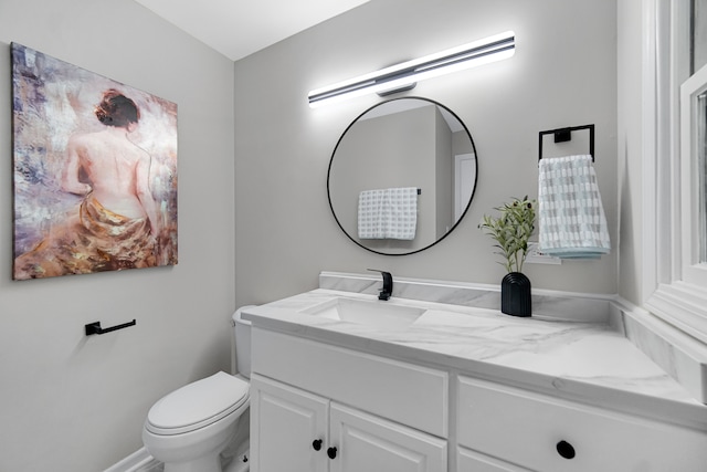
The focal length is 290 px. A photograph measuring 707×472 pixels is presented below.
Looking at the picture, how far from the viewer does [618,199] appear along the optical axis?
104 cm

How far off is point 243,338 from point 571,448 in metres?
1.51

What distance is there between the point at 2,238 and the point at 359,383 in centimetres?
145

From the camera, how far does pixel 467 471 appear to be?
29.8 inches

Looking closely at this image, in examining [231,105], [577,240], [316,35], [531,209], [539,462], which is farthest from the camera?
[231,105]

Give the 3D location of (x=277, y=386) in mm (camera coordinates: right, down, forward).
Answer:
(-283, 562, 1079)

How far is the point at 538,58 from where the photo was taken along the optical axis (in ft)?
3.76

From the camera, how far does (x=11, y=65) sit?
1111 millimetres

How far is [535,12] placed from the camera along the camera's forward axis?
1.15 metres

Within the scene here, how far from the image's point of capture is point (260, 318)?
1115mm

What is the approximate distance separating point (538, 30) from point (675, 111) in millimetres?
679

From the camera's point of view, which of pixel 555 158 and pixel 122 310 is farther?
pixel 122 310

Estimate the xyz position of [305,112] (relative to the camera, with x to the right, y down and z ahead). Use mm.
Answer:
(-287, -739, 1722)

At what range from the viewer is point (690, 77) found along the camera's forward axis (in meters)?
0.66

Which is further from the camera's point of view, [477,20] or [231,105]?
[231,105]

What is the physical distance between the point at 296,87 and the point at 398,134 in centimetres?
76

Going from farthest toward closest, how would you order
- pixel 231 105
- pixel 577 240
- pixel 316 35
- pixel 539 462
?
pixel 231 105 > pixel 316 35 > pixel 577 240 > pixel 539 462

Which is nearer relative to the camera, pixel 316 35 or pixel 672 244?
pixel 672 244

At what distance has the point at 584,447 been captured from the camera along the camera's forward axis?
64 cm

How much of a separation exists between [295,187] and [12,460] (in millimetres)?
1647

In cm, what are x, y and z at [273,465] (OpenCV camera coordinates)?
(-30, 87, 109)

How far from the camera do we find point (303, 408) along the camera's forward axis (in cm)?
102

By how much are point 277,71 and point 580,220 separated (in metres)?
1.80
